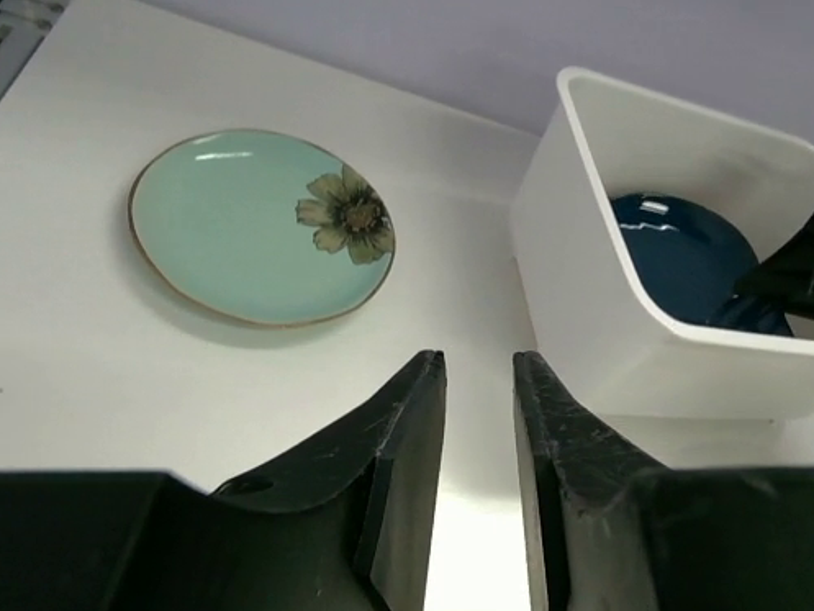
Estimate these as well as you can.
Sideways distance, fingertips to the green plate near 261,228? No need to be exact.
Close to 18 cm left.
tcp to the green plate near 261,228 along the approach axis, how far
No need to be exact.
Still 27 cm.
